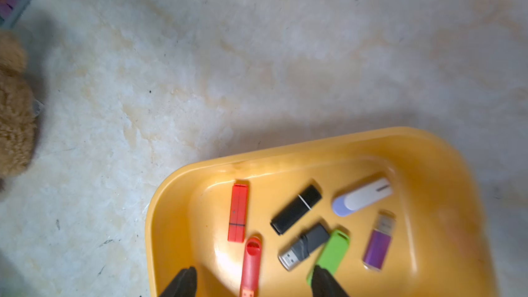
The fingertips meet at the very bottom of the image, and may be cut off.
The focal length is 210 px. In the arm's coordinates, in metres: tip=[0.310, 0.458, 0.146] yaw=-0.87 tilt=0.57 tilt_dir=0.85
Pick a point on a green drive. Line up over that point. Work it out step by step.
Green drive: at (333, 250)
Spot straight below the gripper: (260, 229)
Gap right in the picture ≈ 0.069 m
Gap up in the picture ≈ -0.015 m
Picture right, in the arm's axes = (cos(yaw), sin(yaw)) = (cos(-0.87), sin(-0.87)) = (0.645, -0.764)
Picture up, in the arm's axes = (-sin(yaw), cos(yaw)) = (0.764, 0.645)
Move = gap right * picture right + gap up * picture up = 0.069 * (0.645, -0.764) + (-0.015) * (0.764, 0.645) = (0.033, -0.062) m
New position = tip + move = (0.310, 0.458) + (0.033, -0.062) = (0.343, 0.396) m
Distance to move = sqrt(0.033^2 + (-0.062)^2) = 0.070 m
Already lined up (within 0.02 m)? 0.070 >= 0.02, so no
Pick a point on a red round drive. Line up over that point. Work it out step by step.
Red round drive: at (251, 253)
Spot straight below the gripper: (260, 229)
Gap right in the picture ≈ -0.008 m
Gap up in the picture ≈ -0.022 m
Picture right, in the arm's axes = (cos(yaw), sin(yaw)) = (cos(-0.87), sin(-0.87)) = (0.645, -0.764)
Picture up, in the arm's axes = (-sin(yaw), cos(yaw)) = (0.764, 0.645)
Move = gap right * picture right + gap up * picture up = -0.008 * (0.645, -0.764) + (-0.022) * (0.764, 0.645) = (-0.022, -0.008) m
New position = tip + move = (0.310, 0.458) + (-0.022, -0.008) = (0.288, 0.450) m
Distance to move = sqrt((-0.022)^2 + (-0.008)^2) = 0.023 m
Already lined up (within 0.02 m)? 0.023 >= 0.02, so no
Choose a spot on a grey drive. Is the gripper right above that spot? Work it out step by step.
Grey drive: at (305, 245)
Spot straight below the gripper: (260, 229)
Gap right in the picture ≈ 0.044 m
Gap up in the picture ≈ -0.012 m
Picture right, in the arm's axes = (cos(yaw), sin(yaw)) = (cos(-0.87), sin(-0.87)) = (0.645, -0.764)
Picture up, in the arm's axes = (-sin(yaw), cos(yaw)) = (0.764, 0.645)
Move = gap right * picture right + gap up * picture up = 0.044 * (0.645, -0.764) + (-0.012) * (0.764, 0.645) = (0.019, -0.041) m
New position = tip + move = (0.310, 0.458) + (0.019, -0.041) = (0.329, 0.417) m
Distance to move = sqrt(0.019^2 + (-0.041)^2) = 0.045 m
Lined up (within 0.02 m)? 0.045 >= 0.02, so no
